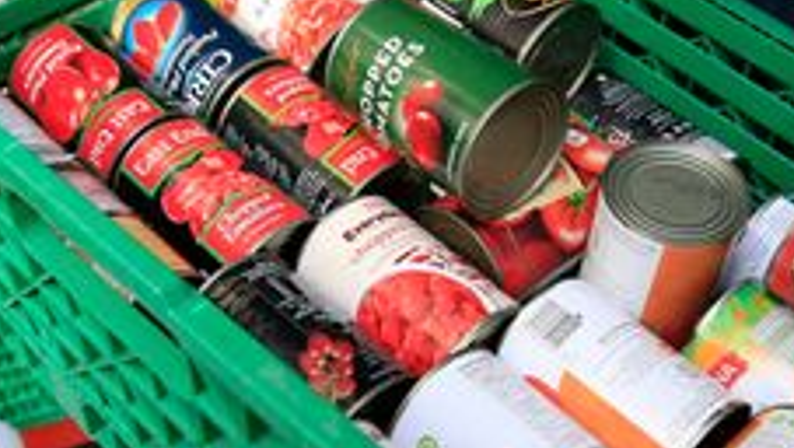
max dimension of the can lid seen at (676, 194): 0.066 meters
estimated depth of the can lid seen at (676, 194): 0.609 meters
